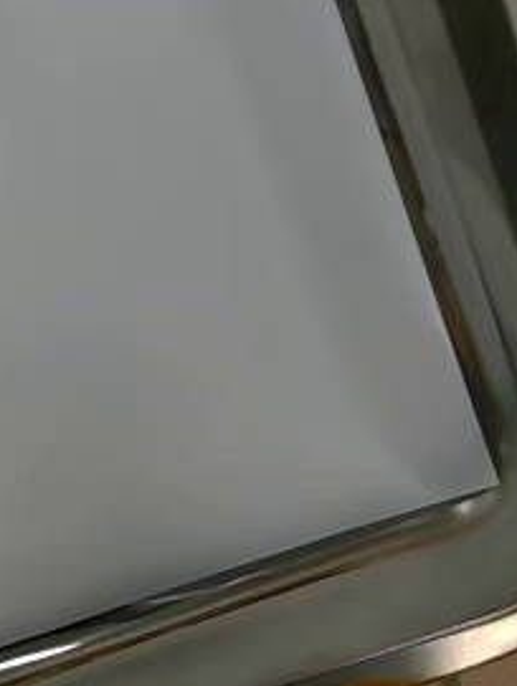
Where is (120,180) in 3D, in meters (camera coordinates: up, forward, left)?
(0.035, 0.211, 0.030)

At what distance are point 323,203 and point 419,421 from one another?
5.5 centimetres

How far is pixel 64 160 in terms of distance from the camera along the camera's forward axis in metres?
0.209

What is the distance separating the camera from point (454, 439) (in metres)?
0.236

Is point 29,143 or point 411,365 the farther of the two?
point 411,365

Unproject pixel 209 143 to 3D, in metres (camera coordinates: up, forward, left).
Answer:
(0.043, 0.211, 0.011)

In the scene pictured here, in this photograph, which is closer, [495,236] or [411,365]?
[495,236]

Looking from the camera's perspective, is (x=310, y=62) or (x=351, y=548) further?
(x=351, y=548)

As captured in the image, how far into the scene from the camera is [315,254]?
0.220 m

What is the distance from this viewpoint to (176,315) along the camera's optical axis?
0.726 feet

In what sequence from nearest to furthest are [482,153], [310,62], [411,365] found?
1. [482,153]
2. [310,62]
3. [411,365]

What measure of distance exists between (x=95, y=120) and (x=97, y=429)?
7.0cm

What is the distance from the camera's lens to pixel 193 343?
0.224 m

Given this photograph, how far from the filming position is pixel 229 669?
22.7 centimetres

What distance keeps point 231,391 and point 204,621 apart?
0.056 m

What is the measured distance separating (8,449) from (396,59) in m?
0.120

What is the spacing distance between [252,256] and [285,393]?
0.107ft

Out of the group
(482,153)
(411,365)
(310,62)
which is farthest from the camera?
(411,365)

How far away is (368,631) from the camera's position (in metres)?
0.224

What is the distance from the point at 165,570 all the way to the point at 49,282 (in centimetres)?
7.5

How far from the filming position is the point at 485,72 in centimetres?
18.2

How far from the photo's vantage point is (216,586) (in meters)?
0.240

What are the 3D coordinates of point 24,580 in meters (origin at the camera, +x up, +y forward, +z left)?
(-0.057, 0.238, 0.056)
